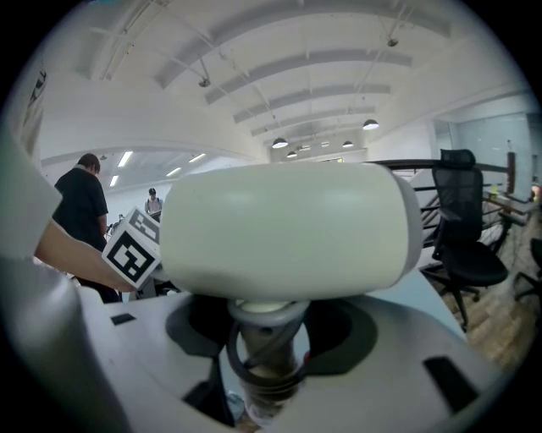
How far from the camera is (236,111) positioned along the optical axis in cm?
360.2

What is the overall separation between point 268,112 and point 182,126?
3119 mm

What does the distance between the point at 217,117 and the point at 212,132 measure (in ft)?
2.192

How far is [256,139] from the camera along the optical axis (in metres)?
5.809

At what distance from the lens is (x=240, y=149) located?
15.200ft

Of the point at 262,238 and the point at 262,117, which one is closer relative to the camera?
the point at 262,238

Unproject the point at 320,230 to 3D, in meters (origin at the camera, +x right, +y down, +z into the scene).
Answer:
(0.015, 0.004, 0.038)

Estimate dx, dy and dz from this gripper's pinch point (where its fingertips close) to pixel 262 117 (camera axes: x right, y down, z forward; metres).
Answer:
(-0.365, -3.994, 4.062)

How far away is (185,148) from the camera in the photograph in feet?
8.057

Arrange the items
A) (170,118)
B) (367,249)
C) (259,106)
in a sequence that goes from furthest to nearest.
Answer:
(259,106) > (170,118) > (367,249)

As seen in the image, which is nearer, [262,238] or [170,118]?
[262,238]

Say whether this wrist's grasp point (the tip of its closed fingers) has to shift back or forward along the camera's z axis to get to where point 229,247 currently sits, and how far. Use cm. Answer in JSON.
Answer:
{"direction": "back", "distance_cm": 6.6}

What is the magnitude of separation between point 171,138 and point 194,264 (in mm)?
3439

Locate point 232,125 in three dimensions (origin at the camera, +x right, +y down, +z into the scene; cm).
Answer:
(-148.9, -347.1, 401.6)

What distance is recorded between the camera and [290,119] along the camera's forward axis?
472.0cm

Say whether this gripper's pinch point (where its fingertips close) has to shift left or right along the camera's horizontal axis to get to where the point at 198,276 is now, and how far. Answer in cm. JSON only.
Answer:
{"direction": "left", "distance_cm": 2.1}

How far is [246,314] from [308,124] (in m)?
7.121

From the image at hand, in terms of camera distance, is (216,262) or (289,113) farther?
(289,113)

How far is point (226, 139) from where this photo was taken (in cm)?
380.9

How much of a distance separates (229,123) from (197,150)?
208.5cm

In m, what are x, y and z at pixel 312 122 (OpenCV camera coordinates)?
(1.880, -4.517, 4.982)

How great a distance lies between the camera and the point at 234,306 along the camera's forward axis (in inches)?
2.36

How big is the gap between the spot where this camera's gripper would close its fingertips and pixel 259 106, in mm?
5304

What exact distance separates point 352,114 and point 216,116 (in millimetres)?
5460

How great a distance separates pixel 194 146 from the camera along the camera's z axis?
8.747 feet

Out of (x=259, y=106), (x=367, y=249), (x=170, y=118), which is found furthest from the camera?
(x=259, y=106)

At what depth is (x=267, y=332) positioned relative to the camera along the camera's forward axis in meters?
0.058
